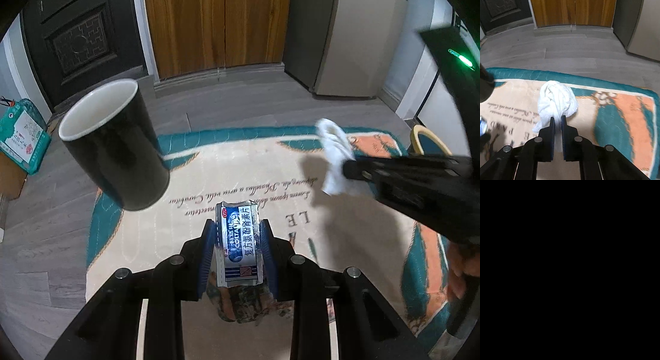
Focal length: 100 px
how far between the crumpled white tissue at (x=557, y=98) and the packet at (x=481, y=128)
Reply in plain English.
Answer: The estimated distance from the packet at (x=481, y=128) to the crumpled white tissue at (x=557, y=98) is 5 in.
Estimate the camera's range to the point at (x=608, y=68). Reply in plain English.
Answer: The point at (x=608, y=68) sits 21 in from the camera.
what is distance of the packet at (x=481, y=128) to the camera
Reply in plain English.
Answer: The packet at (x=481, y=128) sits 4 in from the camera.
